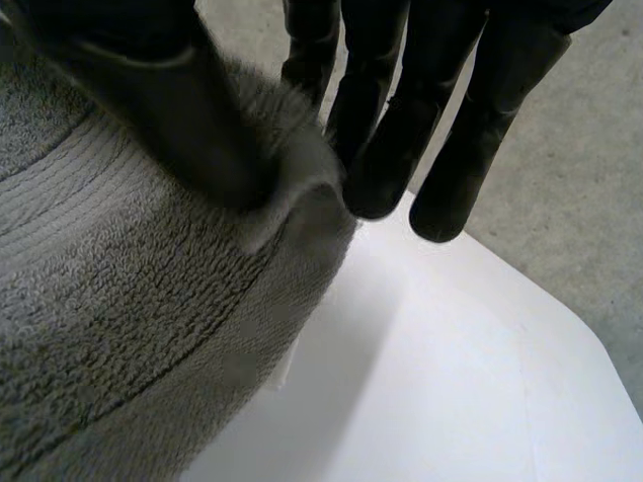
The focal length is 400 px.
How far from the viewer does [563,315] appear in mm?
440

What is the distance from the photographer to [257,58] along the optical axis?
1.701 feet

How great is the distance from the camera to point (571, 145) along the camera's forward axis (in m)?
0.42

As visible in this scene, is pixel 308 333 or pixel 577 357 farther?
pixel 577 357

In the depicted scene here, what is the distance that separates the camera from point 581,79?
1.315 feet

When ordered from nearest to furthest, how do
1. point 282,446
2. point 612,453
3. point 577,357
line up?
1. point 282,446
2. point 612,453
3. point 577,357

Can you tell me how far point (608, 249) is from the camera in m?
0.44

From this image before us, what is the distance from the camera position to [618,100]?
1.298 ft

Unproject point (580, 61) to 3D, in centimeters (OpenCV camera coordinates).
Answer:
(26.0, -18.0, 39.6)

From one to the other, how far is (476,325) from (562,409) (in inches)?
2.95

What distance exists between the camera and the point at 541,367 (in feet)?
1.00

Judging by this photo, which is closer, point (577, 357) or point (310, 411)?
point (310, 411)

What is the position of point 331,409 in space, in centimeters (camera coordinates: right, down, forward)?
(0.4, 7.1, 16.9)

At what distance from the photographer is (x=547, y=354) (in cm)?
32.8

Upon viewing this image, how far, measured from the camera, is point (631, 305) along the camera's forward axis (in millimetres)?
448

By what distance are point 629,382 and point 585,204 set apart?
0.23 m

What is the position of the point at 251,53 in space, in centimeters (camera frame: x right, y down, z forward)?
(-9.2, -24.7, 51.9)

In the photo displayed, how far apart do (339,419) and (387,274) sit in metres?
0.14

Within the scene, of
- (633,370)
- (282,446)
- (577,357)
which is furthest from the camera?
(633,370)

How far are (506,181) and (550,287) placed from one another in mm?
138

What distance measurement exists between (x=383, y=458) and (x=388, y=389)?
37 mm

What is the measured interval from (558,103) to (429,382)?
1.152 feet
